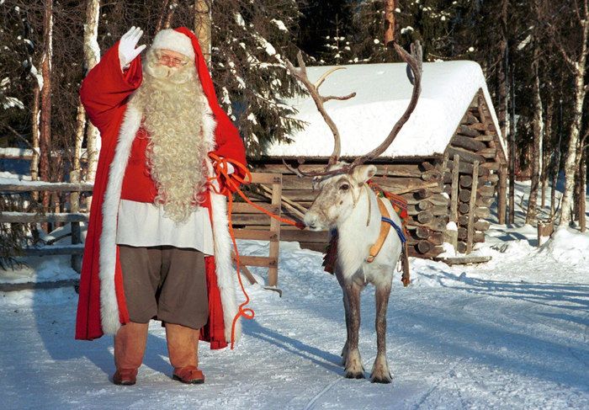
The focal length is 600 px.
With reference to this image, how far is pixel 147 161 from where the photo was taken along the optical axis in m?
4.16

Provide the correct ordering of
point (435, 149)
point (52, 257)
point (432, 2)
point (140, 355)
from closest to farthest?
point (140, 355) → point (52, 257) → point (435, 149) → point (432, 2)

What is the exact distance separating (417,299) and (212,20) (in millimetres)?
6895

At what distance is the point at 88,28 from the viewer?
10070mm

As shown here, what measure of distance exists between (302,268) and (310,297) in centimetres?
208

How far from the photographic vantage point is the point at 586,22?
18219mm

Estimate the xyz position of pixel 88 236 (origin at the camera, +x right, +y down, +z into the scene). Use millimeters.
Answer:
(-1449, 219, 4211)

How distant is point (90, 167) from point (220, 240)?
6.39 metres

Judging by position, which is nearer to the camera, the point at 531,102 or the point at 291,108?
the point at 291,108

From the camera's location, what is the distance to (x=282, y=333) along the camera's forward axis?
246 inches

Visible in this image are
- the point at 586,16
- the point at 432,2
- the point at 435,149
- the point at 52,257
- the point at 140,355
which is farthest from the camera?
the point at 432,2

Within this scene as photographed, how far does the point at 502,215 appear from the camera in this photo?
2389 cm

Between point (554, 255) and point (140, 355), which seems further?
point (554, 255)

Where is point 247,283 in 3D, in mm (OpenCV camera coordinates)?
(-717, 1202, 9180)

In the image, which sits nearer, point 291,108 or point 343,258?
point 343,258

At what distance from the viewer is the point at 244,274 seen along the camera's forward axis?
939 cm

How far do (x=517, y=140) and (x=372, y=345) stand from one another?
78.4ft

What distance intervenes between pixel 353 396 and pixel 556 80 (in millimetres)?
24364

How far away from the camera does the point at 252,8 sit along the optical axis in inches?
580

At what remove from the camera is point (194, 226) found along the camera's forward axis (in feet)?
13.8

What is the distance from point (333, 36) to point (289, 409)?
23823 millimetres

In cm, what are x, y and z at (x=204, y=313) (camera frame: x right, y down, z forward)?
(-65, 78, 430)

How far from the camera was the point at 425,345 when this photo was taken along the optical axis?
571 cm
